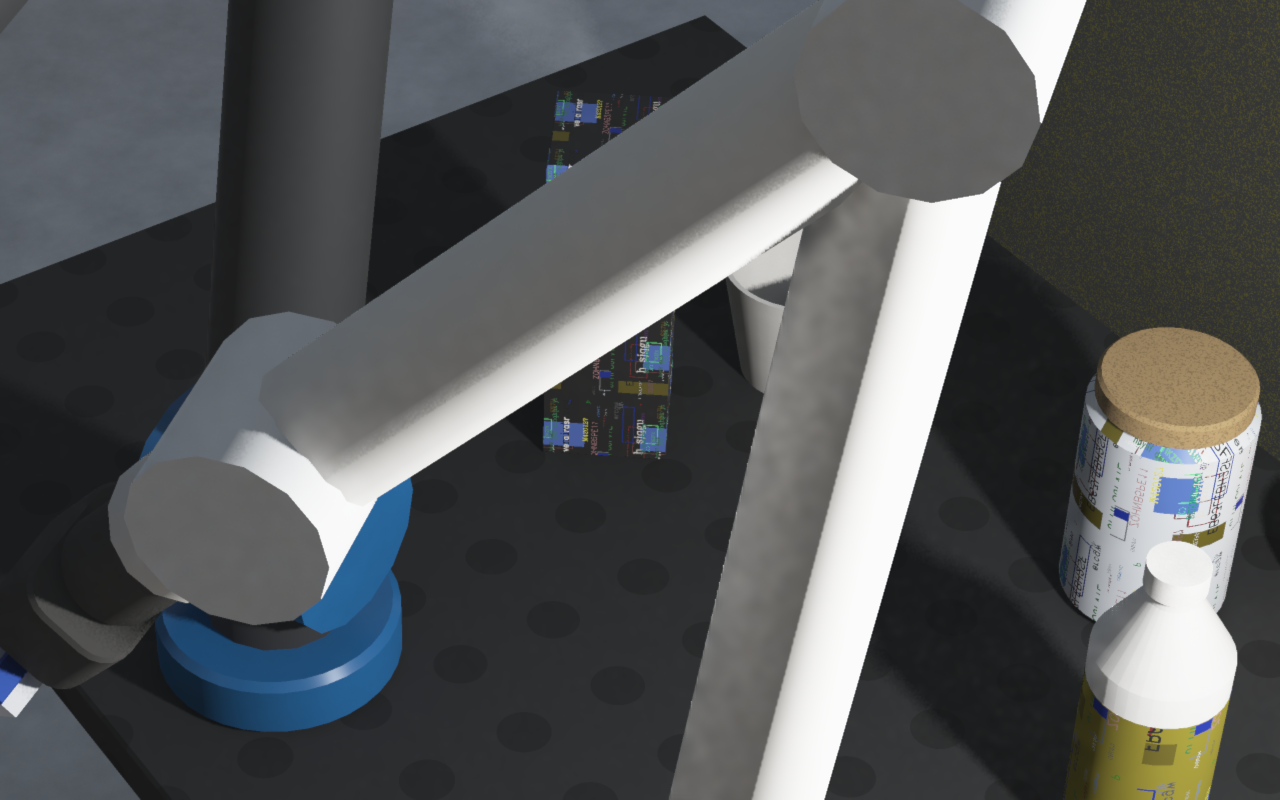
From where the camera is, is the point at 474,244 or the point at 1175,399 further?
the point at 1175,399

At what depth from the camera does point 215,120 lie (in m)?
3.00

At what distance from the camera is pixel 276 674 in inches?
61.21

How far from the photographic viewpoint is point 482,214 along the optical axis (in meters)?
1.90

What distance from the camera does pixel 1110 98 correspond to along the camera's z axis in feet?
6.58

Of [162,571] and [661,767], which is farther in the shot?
[661,767]

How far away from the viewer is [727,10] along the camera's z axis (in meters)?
3.17

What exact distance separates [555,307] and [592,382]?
2.372 ft

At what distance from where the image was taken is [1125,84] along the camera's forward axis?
198.9 centimetres

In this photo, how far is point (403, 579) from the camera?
5.443ft

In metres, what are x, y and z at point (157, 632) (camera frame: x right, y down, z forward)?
(-0.241, 0.116, 1.581)

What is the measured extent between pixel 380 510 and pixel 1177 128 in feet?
2.17

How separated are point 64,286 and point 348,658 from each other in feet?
1.26

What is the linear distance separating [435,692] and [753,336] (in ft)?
0.96

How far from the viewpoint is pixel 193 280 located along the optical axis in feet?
6.06

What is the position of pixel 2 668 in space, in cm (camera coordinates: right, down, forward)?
(-23.7, 10.0, 117.4)

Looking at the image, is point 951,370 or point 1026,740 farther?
point 951,370
